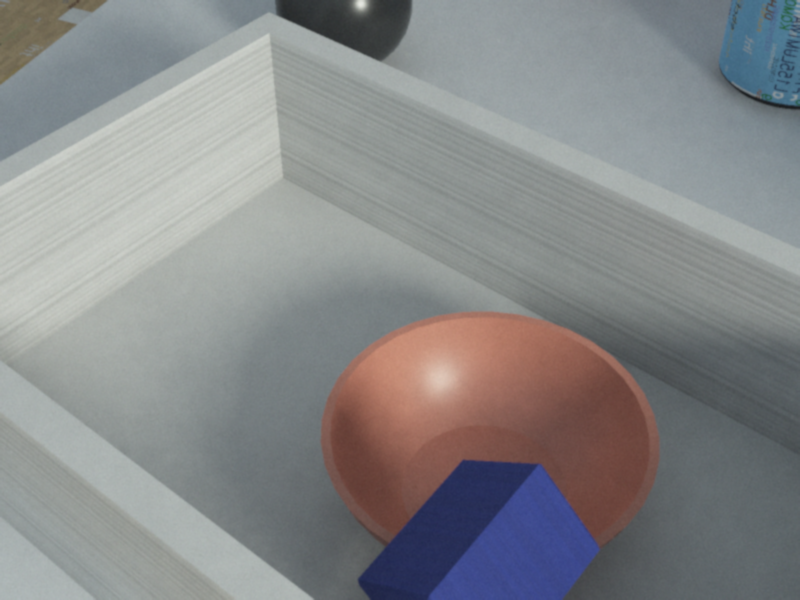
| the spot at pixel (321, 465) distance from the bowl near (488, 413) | 0.06 m |
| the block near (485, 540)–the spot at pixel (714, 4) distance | 0.43 m |
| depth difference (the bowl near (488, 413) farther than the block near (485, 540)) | 0.12 m |
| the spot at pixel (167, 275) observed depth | 0.46 m |
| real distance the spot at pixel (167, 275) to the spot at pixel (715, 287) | 0.21 m |
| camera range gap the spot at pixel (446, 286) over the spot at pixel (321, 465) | 0.06 m |
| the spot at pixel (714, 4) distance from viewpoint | 0.62 m |
